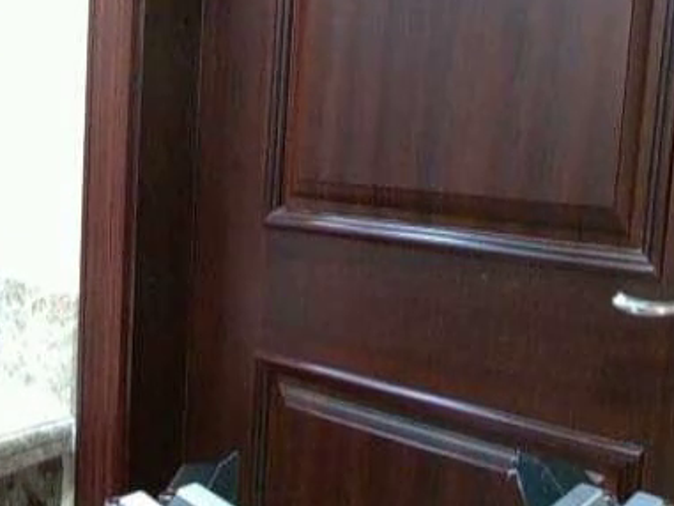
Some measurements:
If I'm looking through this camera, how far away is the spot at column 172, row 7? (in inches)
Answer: 28.3 inches
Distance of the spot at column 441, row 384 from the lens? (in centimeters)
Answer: 61.5 centimeters
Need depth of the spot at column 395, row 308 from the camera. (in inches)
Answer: 25.2 inches
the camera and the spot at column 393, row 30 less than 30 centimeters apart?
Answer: No
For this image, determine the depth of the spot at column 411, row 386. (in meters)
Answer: 0.632 meters
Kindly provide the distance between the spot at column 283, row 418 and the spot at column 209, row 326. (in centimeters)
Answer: 14.1 centimeters
